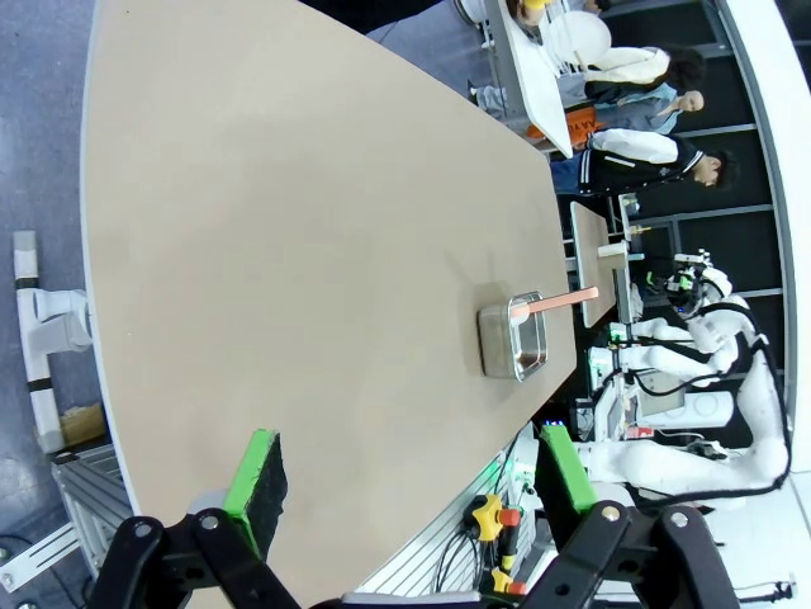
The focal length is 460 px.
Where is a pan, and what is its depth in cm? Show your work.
Pixel: (513, 339)
Edge pixels: (508, 301), (517, 381)
Size in the image = sqrt((517 - 508)^2 + (381 - 301)^2) = 81 px
Actual size ≈ 11.7 cm
Distance from the camera = focal length * actual size / size in the image = 460 * 11.7 / 81 = 66.4 cm
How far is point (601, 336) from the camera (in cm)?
232.9
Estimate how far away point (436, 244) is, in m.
0.592
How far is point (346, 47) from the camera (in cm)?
46.2
